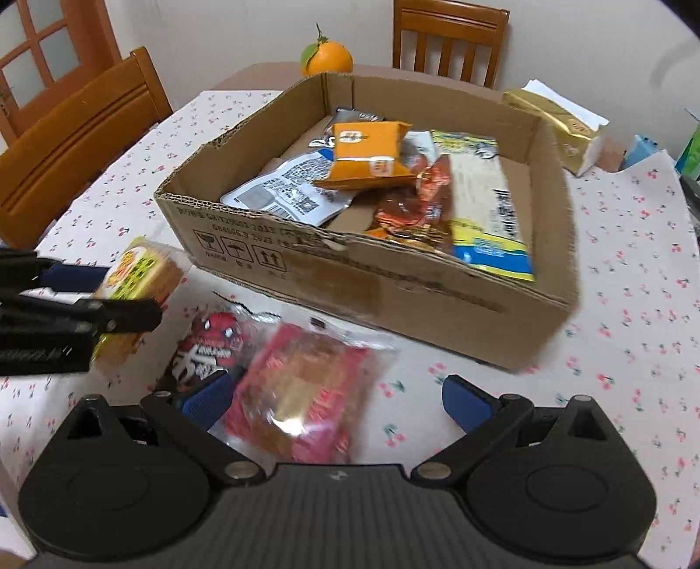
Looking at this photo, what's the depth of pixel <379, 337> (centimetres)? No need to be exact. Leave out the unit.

20

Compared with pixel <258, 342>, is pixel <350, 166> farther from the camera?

yes

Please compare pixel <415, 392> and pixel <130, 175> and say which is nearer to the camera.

pixel <415, 392>

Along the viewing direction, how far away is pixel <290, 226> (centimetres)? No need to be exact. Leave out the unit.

15

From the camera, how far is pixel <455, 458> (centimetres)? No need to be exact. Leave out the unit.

6

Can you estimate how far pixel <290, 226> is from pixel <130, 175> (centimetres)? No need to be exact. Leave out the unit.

32

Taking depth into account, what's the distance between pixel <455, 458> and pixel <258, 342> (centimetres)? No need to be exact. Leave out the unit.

14

